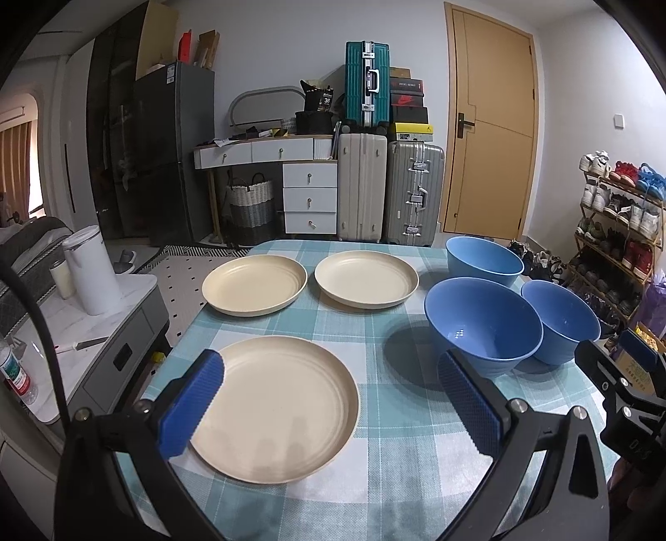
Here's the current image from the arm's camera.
- the point at (369, 373) depth from viewpoint: 305 millimetres
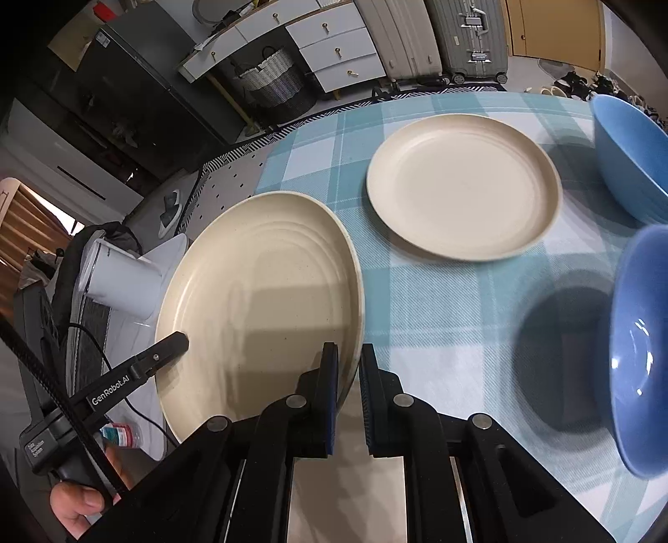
- the point at (512, 399) depth from viewpoint: 135 millimetres
